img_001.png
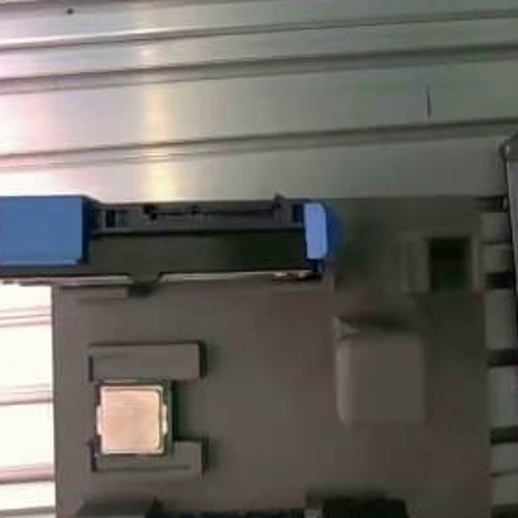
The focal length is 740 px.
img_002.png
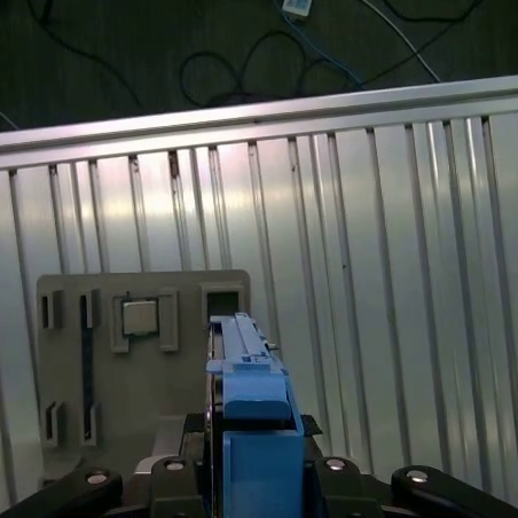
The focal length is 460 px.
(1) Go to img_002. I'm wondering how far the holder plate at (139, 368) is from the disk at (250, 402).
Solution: approx. 34.2 cm
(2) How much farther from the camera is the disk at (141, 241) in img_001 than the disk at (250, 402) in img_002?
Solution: 10.2 cm
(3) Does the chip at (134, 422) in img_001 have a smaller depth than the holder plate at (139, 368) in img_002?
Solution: yes
